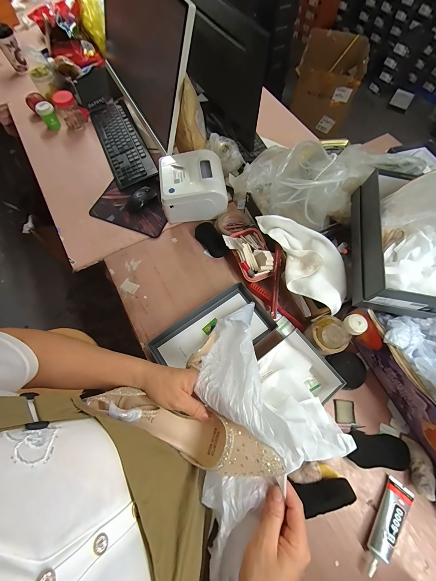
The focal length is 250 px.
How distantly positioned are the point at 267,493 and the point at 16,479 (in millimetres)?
276

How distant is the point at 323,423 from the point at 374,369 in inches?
8.99

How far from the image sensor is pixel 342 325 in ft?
1.744

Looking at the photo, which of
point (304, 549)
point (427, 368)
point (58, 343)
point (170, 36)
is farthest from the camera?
point (170, 36)

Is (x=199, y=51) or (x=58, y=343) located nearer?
(x=58, y=343)

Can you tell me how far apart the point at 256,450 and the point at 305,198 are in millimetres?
542

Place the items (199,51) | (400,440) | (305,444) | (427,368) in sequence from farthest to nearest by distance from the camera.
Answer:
(199,51)
(400,440)
(427,368)
(305,444)

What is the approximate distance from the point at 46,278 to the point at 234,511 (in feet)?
4.970

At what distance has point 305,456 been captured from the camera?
1.368ft

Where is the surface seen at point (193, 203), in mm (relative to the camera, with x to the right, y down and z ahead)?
(-72, -256, 720)

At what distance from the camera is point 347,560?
0.486m

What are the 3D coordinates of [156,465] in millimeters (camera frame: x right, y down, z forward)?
(-70, 199, 278)

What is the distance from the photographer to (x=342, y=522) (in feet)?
1.659

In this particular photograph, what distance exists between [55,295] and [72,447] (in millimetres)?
1437

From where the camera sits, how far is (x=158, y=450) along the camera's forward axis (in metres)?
0.301

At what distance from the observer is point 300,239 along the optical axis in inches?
24.19

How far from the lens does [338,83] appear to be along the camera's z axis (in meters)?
1.510

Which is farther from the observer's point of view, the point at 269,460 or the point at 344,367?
the point at 344,367

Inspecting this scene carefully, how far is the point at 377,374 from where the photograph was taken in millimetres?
600

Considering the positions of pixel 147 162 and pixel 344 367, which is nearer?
pixel 344 367

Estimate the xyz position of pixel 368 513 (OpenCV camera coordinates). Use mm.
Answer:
(318, 471, 517)

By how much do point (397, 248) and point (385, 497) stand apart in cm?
52.0

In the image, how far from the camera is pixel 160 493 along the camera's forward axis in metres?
0.258
